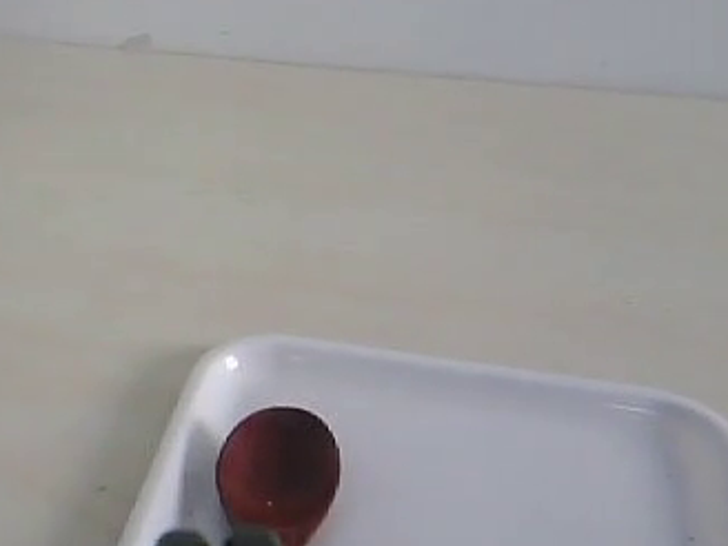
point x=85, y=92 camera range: 63.2 cm
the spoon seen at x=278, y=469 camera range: 36.7 cm
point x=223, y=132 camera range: 60.0 cm
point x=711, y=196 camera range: 56.5 cm
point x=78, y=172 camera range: 55.4 cm
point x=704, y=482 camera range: 39.1 cm
